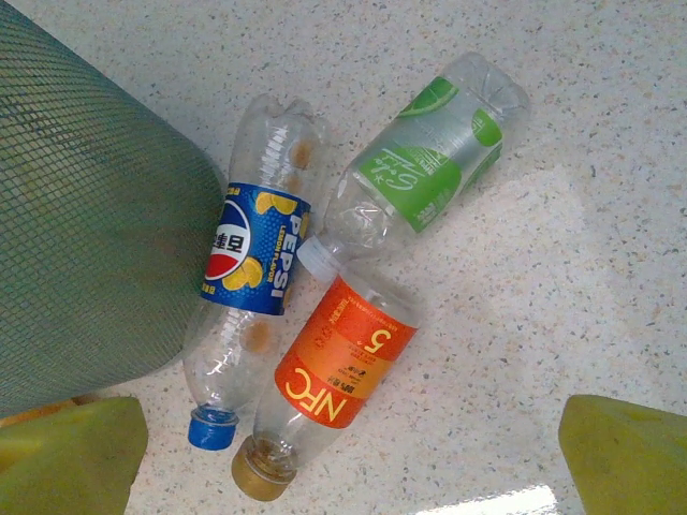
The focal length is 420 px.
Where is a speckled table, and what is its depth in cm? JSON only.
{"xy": [602, 279], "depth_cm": 25.5}
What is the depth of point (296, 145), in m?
0.27
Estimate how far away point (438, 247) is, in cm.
28.4
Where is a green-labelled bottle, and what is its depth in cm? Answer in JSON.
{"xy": [429, 161], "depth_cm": 23.4}
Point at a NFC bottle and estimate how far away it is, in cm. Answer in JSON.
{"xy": [344, 366], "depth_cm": 23.2}
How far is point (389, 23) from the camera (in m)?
0.31
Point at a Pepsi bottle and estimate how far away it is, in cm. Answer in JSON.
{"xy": [252, 252], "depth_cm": 25.8}
